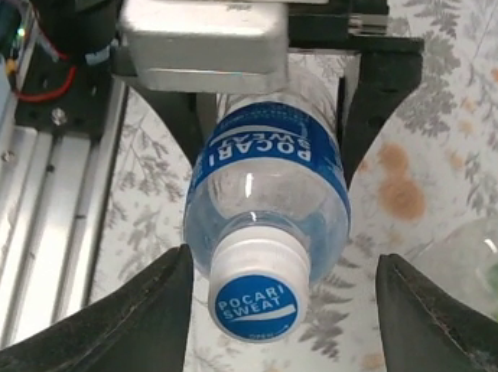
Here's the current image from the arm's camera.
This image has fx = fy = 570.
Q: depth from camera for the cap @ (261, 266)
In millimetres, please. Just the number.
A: 159
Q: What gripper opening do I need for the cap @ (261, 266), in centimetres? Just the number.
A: 2.8
